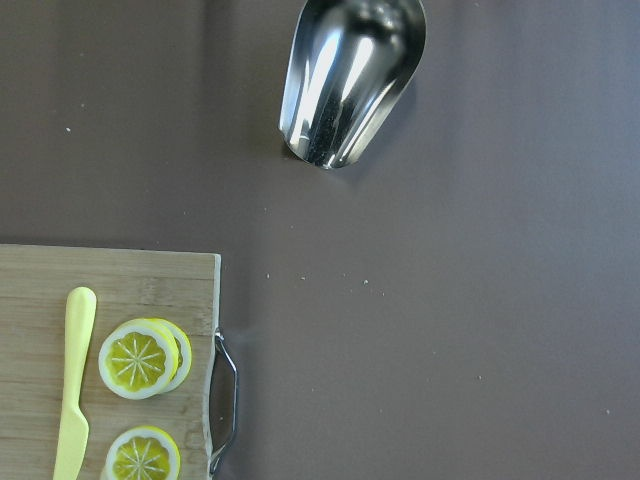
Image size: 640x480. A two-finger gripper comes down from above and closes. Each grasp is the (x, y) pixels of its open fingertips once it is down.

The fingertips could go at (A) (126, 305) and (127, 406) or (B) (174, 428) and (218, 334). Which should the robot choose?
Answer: A

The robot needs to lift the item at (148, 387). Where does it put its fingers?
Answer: [[117, 312], [175, 403]]

